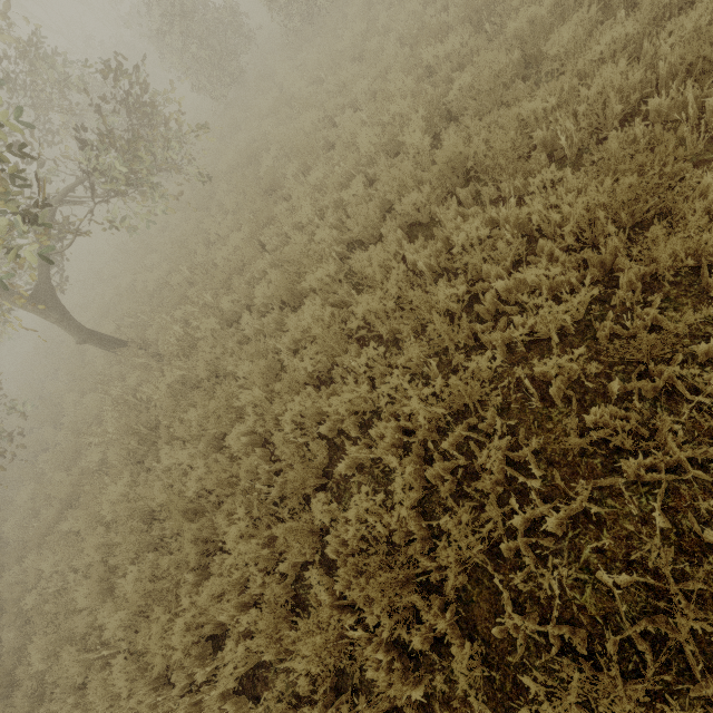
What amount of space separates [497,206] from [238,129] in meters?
11.2

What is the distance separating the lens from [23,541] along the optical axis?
8.73m

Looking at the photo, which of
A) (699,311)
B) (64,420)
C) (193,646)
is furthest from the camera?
(64,420)

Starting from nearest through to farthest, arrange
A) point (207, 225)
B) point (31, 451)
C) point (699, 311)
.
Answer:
point (699, 311) < point (207, 225) < point (31, 451)

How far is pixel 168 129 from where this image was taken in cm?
883

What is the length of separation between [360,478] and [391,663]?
1707 millimetres

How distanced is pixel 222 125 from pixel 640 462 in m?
16.4

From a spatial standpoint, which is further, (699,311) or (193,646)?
(193,646)

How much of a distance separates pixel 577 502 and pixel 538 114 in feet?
15.3

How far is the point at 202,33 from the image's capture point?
11.2 m

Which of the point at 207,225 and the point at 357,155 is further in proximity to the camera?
the point at 207,225

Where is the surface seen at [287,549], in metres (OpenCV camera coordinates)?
(-0.85, 2.39, 4.41)

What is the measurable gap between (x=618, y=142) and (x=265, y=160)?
7.82m

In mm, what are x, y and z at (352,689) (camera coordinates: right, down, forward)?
(-39, 3294, 3531)

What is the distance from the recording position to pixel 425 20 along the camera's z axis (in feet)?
25.4

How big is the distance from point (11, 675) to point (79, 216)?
25.1 metres

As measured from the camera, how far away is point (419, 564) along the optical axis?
11.0 feet

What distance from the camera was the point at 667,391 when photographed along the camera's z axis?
303 cm

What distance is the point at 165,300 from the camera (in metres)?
9.95

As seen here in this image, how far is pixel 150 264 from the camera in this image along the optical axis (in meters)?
11.9

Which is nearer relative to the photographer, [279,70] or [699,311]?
[699,311]

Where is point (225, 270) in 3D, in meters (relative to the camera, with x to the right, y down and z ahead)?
(-2.89, -1.91, 7.87)

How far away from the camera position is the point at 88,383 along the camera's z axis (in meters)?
10.2
